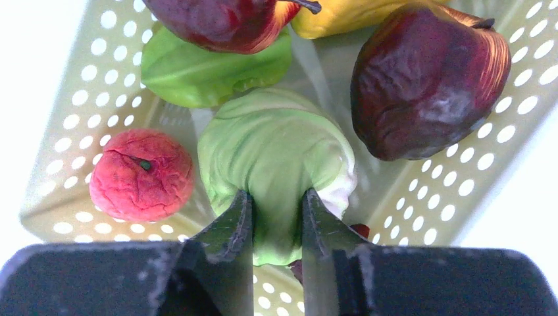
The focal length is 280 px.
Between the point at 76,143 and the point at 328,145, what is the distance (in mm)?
148

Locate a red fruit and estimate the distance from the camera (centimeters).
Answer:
[141,184], 16.8 centimeters

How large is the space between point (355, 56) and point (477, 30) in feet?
0.251

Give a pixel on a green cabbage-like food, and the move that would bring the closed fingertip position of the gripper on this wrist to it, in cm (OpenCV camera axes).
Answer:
(276, 148), offset (-0.2, -2.2, -2.0)

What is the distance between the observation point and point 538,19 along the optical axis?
151mm

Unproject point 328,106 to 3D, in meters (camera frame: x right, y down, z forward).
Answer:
(0.034, -0.038, 0.203)

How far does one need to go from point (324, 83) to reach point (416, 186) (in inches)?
3.64

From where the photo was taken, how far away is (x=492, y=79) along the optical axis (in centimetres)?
12.8

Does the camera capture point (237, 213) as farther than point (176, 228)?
No

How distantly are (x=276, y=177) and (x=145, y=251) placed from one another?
3.66 inches

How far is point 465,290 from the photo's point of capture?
3.1 centimetres

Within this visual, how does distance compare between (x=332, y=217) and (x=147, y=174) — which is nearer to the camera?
(x=332, y=217)

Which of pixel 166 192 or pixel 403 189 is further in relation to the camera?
pixel 403 189

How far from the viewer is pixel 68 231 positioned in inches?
6.62

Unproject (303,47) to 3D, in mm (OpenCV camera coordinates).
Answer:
(15, -78, 198)

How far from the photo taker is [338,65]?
0.198m

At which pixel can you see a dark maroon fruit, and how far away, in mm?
(428, 81), 131 mm

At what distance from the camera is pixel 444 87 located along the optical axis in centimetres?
12.9

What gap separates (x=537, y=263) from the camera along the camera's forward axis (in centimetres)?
20.4

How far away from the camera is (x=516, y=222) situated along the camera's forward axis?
0.662ft
